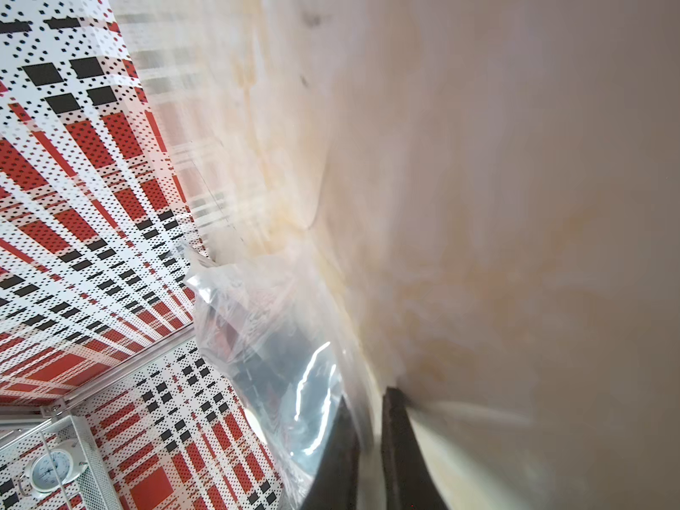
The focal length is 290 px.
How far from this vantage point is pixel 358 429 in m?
0.075

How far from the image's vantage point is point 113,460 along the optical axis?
744mm

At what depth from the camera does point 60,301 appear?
0.539 metres

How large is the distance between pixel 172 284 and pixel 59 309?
0.605 ft

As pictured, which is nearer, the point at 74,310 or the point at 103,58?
the point at 103,58

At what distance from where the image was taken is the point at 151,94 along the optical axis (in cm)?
31.4

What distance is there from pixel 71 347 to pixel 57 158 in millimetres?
465

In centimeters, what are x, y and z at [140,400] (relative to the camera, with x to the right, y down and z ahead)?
(-50.8, 34.9, 79.8)

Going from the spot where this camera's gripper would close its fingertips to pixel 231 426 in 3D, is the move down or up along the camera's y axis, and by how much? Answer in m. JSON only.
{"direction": "down", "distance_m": 0.386}

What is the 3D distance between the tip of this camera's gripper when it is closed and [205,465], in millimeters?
891

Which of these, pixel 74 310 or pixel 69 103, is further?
pixel 74 310

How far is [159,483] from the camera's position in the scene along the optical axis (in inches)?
29.41

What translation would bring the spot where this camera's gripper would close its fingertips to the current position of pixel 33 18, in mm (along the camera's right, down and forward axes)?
(-269, -237, 173)

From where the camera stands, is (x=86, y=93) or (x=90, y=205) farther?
(x=90, y=205)

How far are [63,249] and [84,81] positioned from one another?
0.849 feet

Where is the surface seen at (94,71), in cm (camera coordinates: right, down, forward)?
(-25.0, -17.6, 31.8)

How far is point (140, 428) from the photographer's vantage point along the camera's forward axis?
0.777m

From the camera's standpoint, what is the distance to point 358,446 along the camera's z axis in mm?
71

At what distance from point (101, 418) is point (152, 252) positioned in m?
0.478

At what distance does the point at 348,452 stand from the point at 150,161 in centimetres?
48.3

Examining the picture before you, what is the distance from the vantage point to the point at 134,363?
32.53 inches

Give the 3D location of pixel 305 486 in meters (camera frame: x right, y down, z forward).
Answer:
(-0.017, 0.114, 0.154)

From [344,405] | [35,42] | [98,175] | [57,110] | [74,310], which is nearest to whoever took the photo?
[344,405]

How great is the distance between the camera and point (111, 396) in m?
0.786

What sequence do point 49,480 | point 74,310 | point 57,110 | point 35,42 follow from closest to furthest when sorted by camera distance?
1. point 35,42
2. point 57,110
3. point 74,310
4. point 49,480

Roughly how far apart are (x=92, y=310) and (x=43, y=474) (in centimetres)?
35.9
